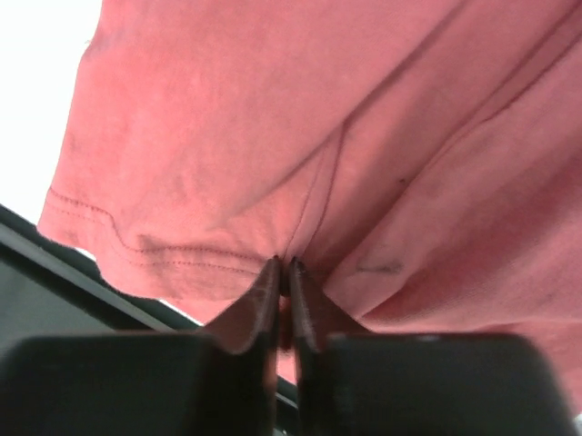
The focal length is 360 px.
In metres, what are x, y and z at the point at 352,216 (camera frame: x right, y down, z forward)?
(0.023, -0.001, 0.131)

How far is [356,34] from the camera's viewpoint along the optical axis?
0.105m

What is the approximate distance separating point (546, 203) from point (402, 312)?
0.060 m

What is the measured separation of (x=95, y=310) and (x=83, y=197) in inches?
2.92

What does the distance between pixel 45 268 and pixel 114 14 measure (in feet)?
0.467

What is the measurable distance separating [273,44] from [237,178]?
0.149 ft

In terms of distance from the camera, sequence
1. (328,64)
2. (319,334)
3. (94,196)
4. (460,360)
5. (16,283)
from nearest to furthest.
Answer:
(460,360) < (319,334) < (328,64) < (94,196) < (16,283)

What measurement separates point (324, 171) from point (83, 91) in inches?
3.79

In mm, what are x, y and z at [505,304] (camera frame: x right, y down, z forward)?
(72, 29, 117)

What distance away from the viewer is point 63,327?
201mm

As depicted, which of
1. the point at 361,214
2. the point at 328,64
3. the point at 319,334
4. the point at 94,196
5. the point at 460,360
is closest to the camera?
the point at 460,360

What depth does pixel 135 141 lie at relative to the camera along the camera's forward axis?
0.137m

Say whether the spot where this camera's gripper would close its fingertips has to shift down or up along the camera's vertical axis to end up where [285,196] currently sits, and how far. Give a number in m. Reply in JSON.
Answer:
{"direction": "up", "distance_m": 0.029}

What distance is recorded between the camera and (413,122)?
0.115m

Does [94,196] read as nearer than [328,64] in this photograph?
No

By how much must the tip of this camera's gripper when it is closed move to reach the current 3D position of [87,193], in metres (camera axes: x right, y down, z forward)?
(-0.085, -0.032, 0.004)

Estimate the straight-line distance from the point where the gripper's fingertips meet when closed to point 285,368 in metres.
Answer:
0.047

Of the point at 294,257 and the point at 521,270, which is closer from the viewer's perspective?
the point at 521,270

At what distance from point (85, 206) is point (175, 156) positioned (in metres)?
0.057

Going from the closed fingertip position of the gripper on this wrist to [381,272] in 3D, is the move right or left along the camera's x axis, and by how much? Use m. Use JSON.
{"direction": "right", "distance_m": 0.036}

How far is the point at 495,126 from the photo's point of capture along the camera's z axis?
107 millimetres

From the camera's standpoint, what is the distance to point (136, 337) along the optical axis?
34 mm

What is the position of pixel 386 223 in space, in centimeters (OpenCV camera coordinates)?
(3.5, 0.2, 12.6)

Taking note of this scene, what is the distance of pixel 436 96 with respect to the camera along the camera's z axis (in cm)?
11.1

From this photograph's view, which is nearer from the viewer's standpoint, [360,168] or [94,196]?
[360,168]

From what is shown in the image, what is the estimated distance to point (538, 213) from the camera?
11.2cm

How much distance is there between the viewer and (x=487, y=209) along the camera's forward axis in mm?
119
